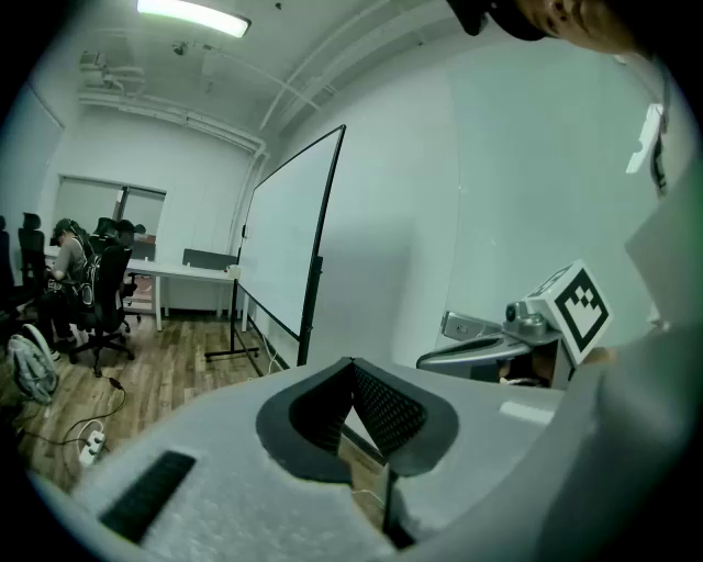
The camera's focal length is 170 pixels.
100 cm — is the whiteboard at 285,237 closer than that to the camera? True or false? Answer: true
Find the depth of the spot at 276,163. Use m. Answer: 2.751 m
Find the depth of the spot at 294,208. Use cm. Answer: 72.4 cm
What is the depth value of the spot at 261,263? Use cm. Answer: 92.2 cm
